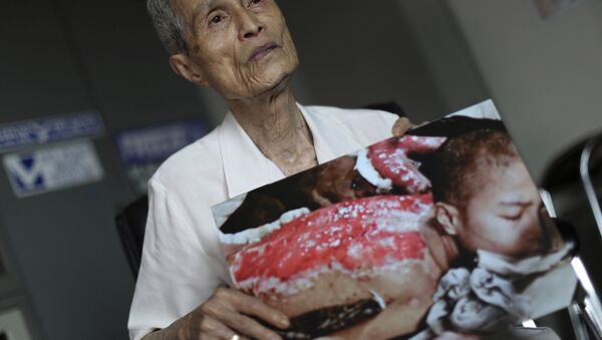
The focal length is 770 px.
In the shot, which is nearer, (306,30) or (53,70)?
(53,70)

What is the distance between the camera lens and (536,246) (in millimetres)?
1062

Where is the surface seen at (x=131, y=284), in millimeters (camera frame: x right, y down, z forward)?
(-823, 557, 3768)

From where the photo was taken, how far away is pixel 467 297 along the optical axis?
3.41 feet

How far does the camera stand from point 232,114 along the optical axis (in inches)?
57.0

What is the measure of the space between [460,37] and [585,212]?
1.41m

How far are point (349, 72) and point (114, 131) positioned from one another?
1.74 meters

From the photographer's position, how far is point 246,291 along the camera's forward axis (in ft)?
3.57

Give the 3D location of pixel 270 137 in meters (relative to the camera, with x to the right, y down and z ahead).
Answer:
(-0.06, -0.06, 1.41)

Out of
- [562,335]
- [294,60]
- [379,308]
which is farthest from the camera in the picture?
[562,335]

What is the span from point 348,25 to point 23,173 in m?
2.31

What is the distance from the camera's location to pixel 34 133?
3.63 m

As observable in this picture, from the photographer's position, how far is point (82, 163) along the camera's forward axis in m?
3.73

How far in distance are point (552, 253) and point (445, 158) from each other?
0.19m

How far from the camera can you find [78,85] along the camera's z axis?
12.6 feet

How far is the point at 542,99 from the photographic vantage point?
395cm

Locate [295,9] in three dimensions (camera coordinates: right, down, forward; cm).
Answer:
(-4, -107, 518)

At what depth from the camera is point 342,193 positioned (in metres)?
1.08

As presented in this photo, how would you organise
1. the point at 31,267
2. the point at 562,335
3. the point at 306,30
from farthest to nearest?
the point at 306,30, the point at 31,267, the point at 562,335

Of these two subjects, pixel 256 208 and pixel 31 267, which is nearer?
pixel 256 208

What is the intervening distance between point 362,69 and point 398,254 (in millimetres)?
3966

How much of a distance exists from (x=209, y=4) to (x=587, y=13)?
109 inches
